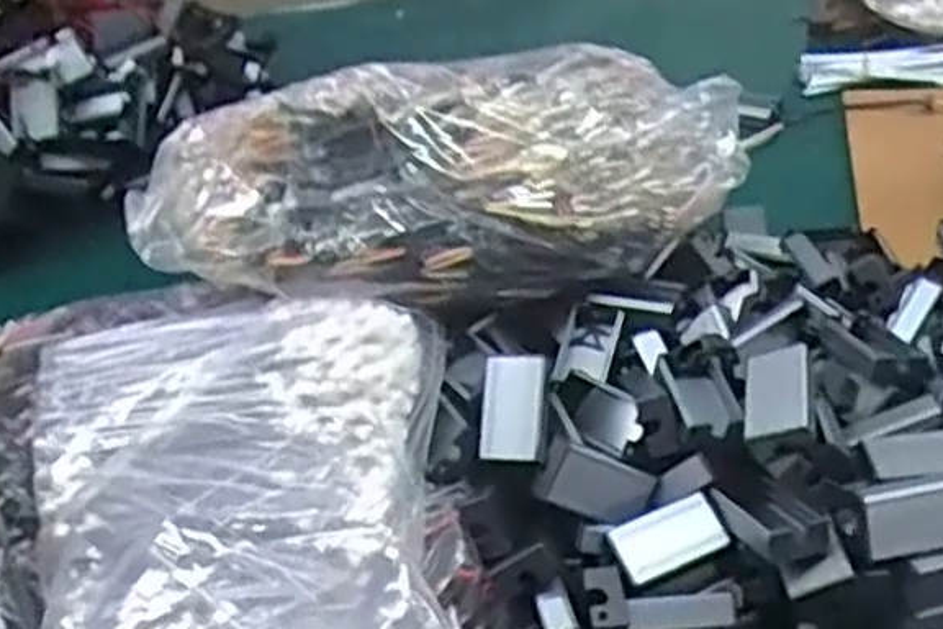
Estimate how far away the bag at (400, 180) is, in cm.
61.2
